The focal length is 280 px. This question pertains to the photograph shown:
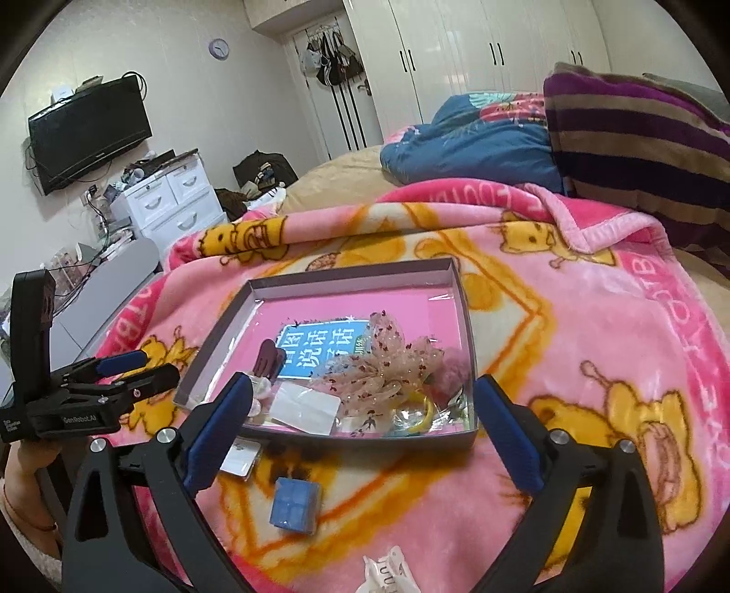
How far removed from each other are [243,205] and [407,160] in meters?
1.257

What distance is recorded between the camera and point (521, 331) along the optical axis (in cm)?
26.5

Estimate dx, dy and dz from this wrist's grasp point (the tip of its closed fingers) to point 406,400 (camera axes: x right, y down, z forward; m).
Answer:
(0.034, 0.046, 0.092)

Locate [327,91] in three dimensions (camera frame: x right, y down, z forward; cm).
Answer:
(-40.9, -240.4, 252.4)

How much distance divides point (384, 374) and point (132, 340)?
491 millimetres

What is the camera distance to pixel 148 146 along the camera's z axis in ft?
3.788

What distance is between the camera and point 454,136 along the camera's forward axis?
1.706 feet

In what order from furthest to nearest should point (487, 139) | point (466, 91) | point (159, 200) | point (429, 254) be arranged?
1. point (466, 91)
2. point (159, 200)
3. point (487, 139)
4. point (429, 254)

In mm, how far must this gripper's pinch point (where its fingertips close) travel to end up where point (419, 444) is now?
95

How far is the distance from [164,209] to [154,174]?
0.201 metres

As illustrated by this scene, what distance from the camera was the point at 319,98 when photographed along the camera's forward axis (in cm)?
261.2

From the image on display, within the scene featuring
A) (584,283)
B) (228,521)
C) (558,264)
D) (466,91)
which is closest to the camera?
(228,521)

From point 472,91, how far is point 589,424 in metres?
2.603

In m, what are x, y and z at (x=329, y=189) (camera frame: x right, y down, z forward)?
(-0.117, -0.378, 0.895)

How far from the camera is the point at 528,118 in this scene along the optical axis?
1.319 ft

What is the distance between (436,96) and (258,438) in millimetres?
2652

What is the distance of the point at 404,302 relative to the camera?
0.347 metres

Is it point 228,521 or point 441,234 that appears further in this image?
point 441,234

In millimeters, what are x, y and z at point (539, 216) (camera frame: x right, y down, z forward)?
(298, -144, 393)

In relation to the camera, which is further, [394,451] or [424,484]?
[394,451]

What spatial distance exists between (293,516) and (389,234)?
0.432m

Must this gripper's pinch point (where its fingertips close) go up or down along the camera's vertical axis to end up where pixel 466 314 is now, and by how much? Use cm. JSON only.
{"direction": "up", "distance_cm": 2.4}

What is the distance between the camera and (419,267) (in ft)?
1.156

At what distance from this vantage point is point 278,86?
2.262 meters

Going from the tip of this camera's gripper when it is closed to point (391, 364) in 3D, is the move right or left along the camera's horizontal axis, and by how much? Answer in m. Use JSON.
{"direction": "right", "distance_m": 0.021}

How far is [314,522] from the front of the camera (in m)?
0.158

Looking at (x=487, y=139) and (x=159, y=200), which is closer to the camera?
(x=487, y=139)
